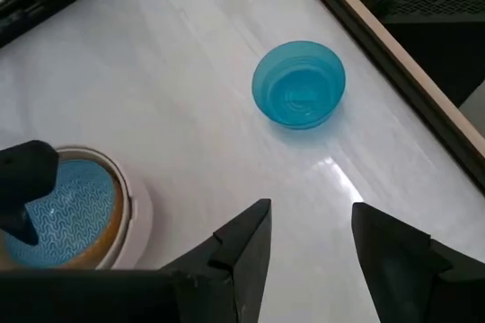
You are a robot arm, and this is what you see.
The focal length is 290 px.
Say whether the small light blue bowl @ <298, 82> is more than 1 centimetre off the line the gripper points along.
yes
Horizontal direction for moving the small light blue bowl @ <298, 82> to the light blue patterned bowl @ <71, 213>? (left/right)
left
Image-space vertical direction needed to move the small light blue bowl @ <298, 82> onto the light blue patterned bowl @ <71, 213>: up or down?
down
